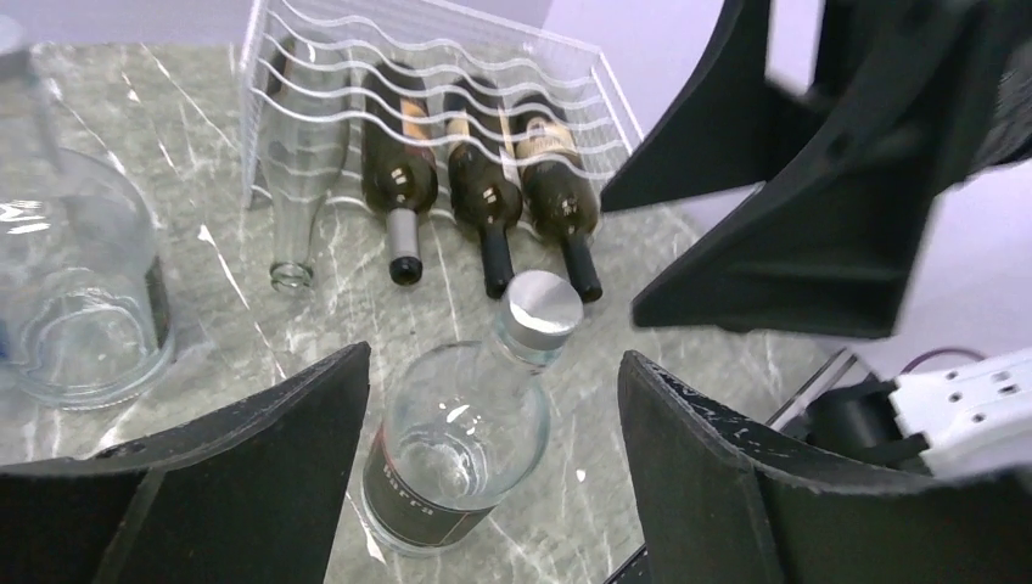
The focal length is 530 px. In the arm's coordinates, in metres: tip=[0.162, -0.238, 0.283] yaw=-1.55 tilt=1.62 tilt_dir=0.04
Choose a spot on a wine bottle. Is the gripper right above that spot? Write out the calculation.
Wine bottle: pixel (484, 194)
Spot straight below the gripper: (345, 583)
Offset right in the picture ≈ 0.051 m
Offset up in the picture ≈ 0.340 m
Picture right, in the arm's axes = (cos(yaw), sin(yaw)) = (cos(-1.55), sin(-1.55)) = (0.021, -1.000)
Picture up, in the arm's axes = (-sin(yaw), cos(yaw)) = (1.000, 0.021)
Move = offset right × picture right + offset up × picture up = 0.051 × (0.021, -1.000) + 0.340 × (1.000, 0.021) = (0.341, -0.044) m
Target = tip + move = (0.162, -0.238) + (0.341, -0.044) = (0.503, -0.282) m
Distance to move = √(0.341² + (-0.044)²) = 0.344 m
Lined up (within 0.02 m)? 0.344 ≥ 0.02, so no
